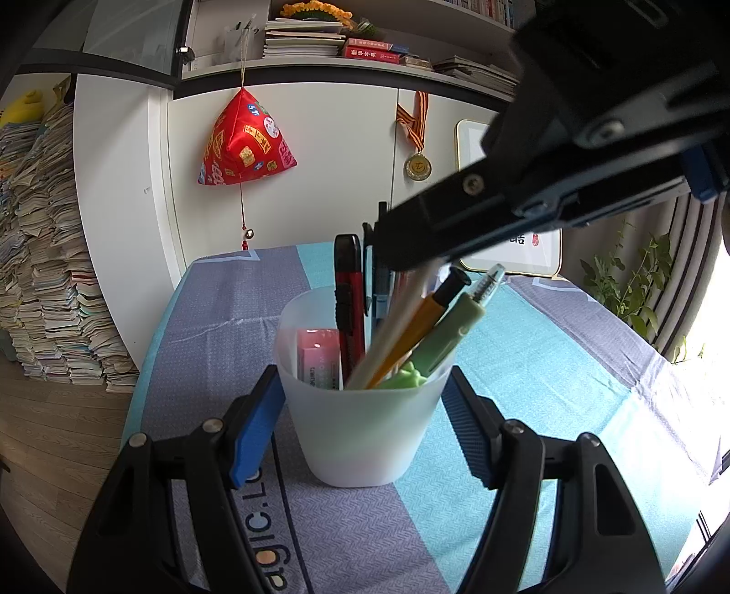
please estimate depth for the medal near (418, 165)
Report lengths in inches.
About 24.2 inches from the camera.
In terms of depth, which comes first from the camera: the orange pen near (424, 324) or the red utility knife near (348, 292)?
the orange pen
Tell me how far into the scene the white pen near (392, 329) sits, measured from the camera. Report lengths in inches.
Looks like 3.7 inches.
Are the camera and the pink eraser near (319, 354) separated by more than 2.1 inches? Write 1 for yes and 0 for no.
1
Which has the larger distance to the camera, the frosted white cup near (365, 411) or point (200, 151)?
It's point (200, 151).
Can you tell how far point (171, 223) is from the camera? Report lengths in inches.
That's 20.3 inches.
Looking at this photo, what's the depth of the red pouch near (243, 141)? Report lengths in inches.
The depth is 14.4 inches.
